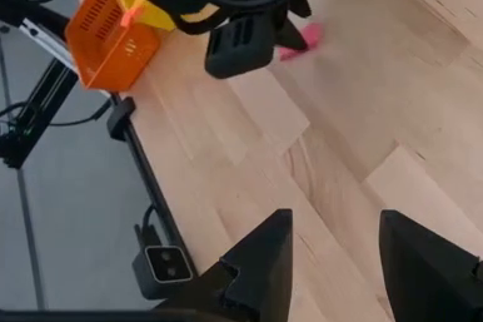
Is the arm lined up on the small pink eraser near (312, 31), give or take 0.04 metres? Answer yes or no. yes
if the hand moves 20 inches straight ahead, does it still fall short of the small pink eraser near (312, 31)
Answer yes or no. no
